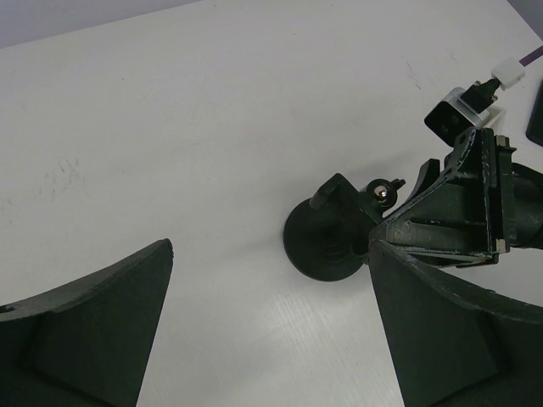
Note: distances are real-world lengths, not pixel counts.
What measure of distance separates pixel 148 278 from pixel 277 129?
1.273ft

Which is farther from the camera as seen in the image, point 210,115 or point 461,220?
point 210,115

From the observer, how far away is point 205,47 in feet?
1.691

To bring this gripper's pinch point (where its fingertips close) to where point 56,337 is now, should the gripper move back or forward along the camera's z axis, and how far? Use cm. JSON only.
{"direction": "back", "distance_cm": 7.8}

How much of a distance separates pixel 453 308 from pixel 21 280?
1.487 ft

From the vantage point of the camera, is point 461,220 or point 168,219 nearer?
point 461,220

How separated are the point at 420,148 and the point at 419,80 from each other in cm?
12.8

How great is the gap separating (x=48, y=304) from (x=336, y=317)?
364 mm

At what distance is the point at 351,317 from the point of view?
40.2 cm

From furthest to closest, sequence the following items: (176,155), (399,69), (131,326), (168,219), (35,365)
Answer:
(399,69), (176,155), (168,219), (131,326), (35,365)

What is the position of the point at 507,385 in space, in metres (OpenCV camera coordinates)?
(0.045, 0.034, 0.064)

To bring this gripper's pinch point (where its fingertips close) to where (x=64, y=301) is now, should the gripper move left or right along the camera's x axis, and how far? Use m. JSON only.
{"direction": "left", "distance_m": 0.049}

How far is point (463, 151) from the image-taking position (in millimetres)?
245

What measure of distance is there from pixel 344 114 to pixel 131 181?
0.317 metres

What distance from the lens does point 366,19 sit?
0.573 meters

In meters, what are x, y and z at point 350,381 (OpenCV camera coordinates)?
(0.088, 0.198, 0.378)

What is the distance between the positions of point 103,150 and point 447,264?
1.396ft

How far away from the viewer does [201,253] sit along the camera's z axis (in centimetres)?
41.0

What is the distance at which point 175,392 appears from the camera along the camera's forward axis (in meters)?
0.358

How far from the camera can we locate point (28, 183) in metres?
0.418

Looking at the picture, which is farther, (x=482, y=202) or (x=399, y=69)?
(x=399, y=69)

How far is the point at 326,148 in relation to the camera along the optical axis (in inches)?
18.77

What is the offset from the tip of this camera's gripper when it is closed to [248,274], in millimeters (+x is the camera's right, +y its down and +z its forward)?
(-29, 63, 258)

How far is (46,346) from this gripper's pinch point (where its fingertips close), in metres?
0.094

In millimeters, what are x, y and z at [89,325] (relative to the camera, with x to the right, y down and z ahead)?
(-47, 29, 84)

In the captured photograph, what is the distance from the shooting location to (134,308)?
110 millimetres

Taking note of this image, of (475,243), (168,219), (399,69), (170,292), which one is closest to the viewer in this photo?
(475,243)
